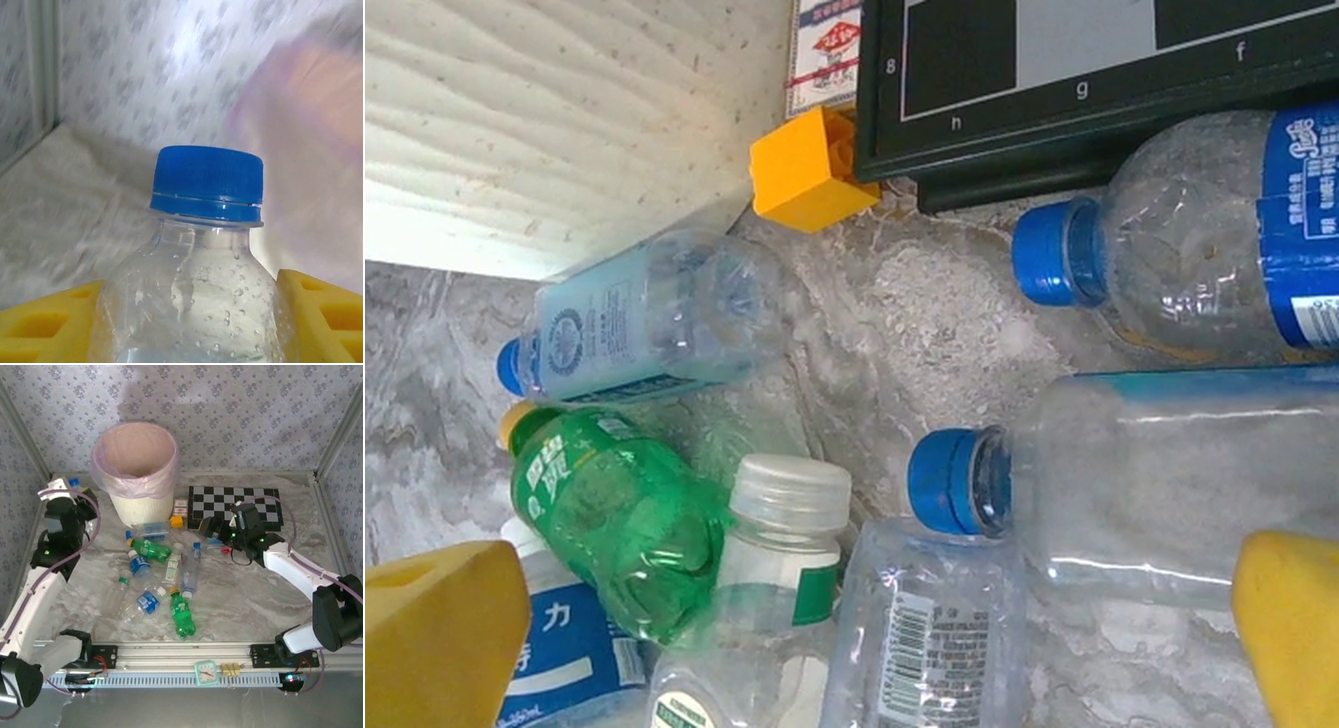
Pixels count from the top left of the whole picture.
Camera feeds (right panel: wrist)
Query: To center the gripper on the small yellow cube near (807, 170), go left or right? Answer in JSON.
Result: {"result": "left"}
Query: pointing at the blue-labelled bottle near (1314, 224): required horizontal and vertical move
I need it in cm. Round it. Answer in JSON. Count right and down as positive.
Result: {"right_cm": 9, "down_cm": -3}
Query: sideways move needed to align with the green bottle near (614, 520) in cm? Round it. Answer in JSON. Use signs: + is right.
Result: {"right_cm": -10}
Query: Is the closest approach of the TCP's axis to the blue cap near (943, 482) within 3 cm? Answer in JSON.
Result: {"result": false}
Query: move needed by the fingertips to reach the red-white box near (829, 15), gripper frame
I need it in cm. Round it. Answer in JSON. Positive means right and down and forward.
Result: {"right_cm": -2, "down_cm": -5, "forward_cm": 25}
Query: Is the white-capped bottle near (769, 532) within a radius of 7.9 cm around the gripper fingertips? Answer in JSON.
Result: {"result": false}
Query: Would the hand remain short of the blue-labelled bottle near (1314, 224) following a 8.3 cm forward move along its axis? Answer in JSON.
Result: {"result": false}
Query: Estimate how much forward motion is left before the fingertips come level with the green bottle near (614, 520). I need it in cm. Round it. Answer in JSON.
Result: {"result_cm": 14}
